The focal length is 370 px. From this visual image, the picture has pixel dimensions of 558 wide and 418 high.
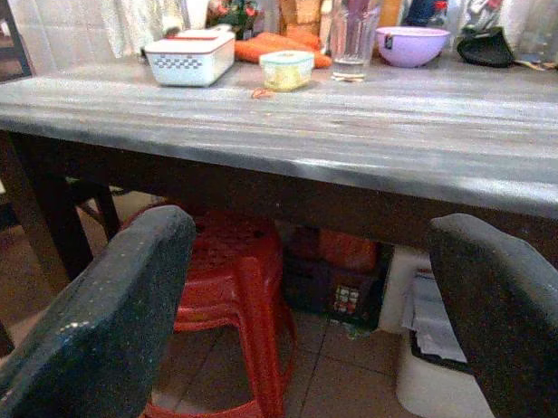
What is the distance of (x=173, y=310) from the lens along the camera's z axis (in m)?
0.086

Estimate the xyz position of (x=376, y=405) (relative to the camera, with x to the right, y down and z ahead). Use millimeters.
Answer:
(229, 463, 863)

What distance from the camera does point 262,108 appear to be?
46.5cm

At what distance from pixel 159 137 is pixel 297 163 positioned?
0.149m

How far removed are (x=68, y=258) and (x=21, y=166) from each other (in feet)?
0.613

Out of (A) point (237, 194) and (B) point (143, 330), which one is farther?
(A) point (237, 194)

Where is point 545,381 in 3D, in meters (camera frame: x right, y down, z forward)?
(0.043, 0.028, 0.060)

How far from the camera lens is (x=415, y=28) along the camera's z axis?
0.739 m

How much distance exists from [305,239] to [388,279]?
0.242 meters

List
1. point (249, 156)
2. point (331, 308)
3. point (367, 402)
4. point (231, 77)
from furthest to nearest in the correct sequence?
point (331, 308) > point (367, 402) > point (231, 77) > point (249, 156)

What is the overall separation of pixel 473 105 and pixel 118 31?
0.951 meters

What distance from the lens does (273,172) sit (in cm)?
34.3

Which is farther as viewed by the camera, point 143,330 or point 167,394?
point 167,394

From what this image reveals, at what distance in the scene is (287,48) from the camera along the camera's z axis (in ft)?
2.323

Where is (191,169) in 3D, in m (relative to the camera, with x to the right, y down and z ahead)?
(-0.095, -0.043, 0.402)

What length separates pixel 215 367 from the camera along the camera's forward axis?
93.3 cm

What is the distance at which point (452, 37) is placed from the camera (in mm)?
781

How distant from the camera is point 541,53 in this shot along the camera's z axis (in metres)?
0.734

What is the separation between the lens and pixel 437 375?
738mm

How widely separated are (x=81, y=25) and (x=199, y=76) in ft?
2.814

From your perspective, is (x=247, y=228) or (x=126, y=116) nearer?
(x=126, y=116)

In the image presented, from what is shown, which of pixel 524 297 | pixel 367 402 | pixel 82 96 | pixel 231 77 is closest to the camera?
pixel 524 297

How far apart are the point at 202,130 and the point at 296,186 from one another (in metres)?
0.122
